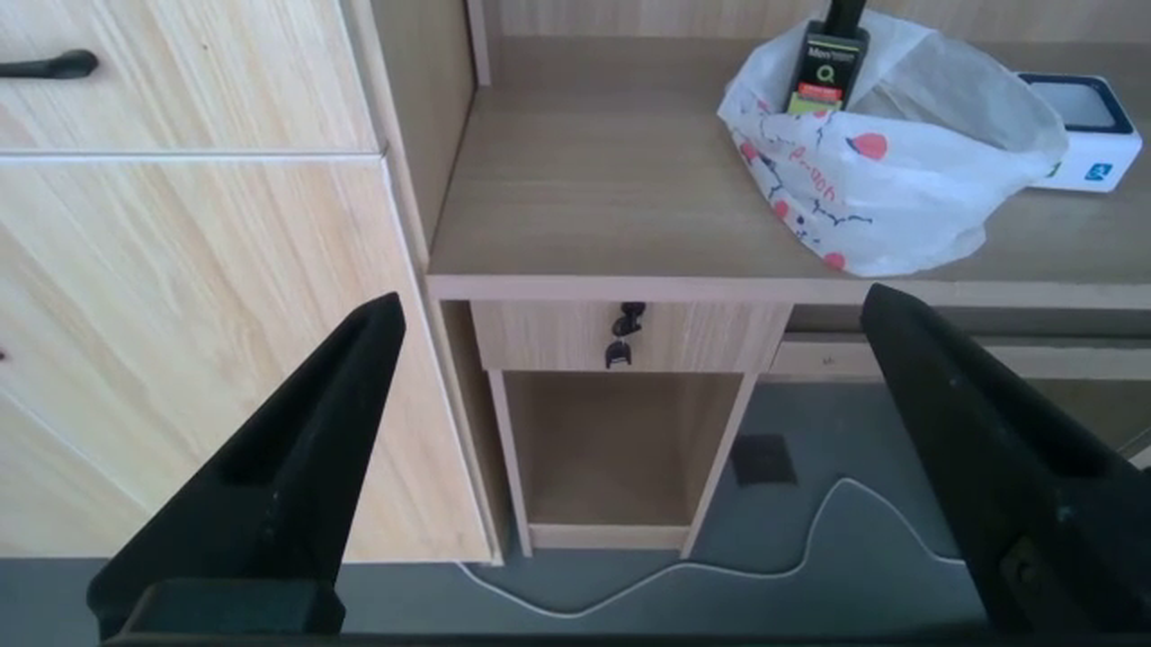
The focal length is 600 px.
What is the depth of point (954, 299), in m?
0.49
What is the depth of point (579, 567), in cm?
102.4
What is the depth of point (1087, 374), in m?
0.60
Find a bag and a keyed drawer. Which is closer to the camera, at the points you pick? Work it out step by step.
Bag: at (885, 178), depth ≈ 43.1 cm
Keyed drawer: at (542, 335), depth ≈ 55.0 cm
Comparison: 43.1 < 55.0
Answer: bag
